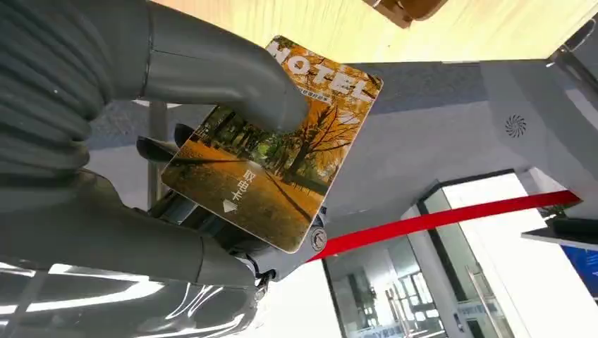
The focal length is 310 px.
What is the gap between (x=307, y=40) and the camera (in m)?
0.309

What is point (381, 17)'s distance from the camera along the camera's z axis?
30.8 centimetres

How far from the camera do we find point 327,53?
0.332 m
